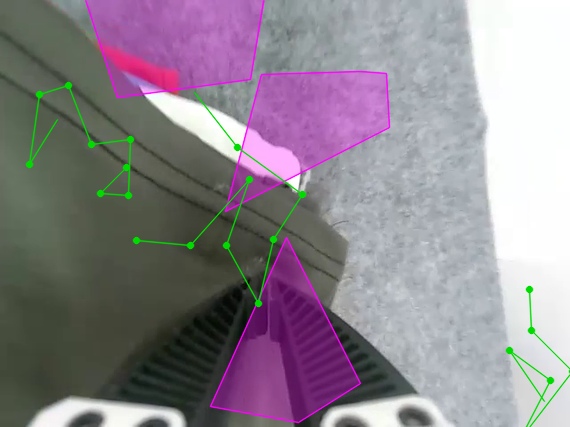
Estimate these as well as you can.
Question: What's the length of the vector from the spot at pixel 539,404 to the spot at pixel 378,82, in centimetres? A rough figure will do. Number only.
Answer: 26

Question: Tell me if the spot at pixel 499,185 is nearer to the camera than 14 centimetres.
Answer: No

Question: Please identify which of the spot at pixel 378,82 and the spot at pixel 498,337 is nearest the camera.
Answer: spot at pixel 378,82

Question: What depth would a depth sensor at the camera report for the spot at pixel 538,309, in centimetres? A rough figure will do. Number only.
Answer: 28

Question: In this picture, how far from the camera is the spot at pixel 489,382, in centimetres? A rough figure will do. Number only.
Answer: 29

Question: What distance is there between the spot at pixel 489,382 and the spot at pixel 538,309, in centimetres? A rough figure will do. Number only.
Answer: 6

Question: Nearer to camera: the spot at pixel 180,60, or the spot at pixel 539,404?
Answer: spot at pixel 180,60

